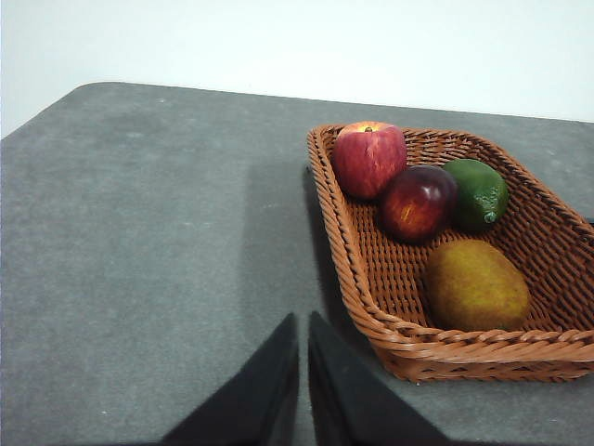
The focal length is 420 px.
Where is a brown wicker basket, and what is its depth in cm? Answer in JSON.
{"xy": [548, 241], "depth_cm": 32.2}
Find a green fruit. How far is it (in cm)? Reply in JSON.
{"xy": [484, 195], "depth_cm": 34.7}
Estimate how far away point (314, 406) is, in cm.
11.3
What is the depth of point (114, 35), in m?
0.633
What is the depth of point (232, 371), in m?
0.242
